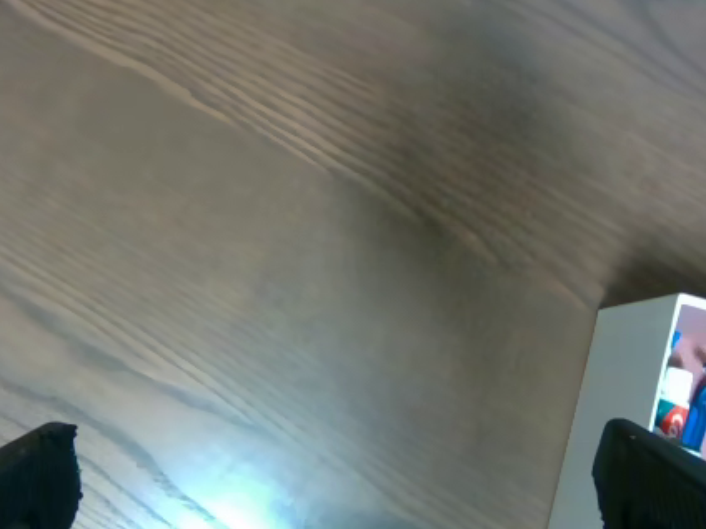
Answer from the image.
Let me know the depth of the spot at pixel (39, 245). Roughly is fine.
Approximately 15in.
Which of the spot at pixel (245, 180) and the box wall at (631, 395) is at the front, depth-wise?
The box wall at (631, 395).
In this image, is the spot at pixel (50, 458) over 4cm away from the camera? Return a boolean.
True
